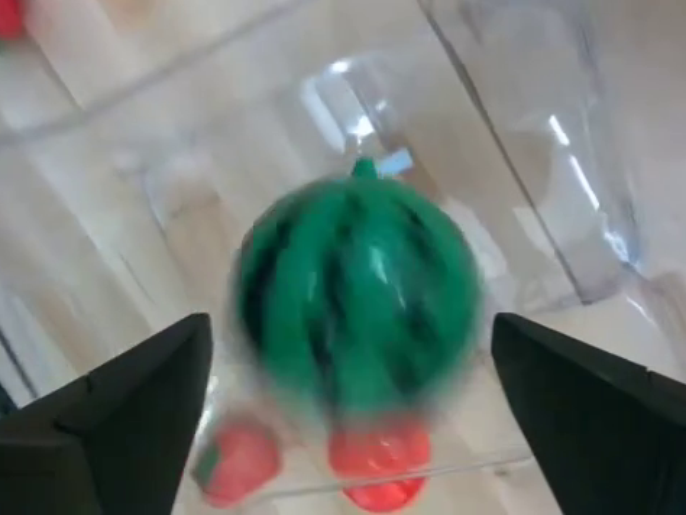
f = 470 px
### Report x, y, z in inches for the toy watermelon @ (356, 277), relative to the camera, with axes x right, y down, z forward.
[0.4, 0.3, 5.0]

